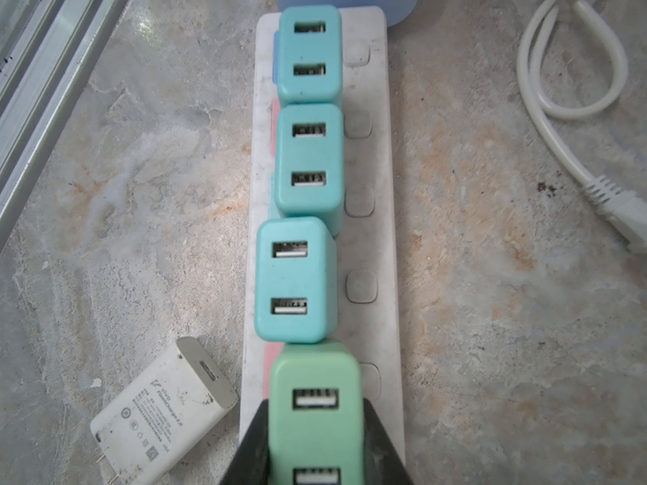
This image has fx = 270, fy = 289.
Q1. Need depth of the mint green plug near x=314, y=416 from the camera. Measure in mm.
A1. 75 mm

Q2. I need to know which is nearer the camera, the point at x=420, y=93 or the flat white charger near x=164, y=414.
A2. the flat white charger near x=164, y=414

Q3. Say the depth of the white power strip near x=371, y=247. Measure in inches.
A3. 6 in

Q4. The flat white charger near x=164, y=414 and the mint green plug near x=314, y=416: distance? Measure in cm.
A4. 11 cm

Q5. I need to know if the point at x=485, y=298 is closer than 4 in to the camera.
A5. no

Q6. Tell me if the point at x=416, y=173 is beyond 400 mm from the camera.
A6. no

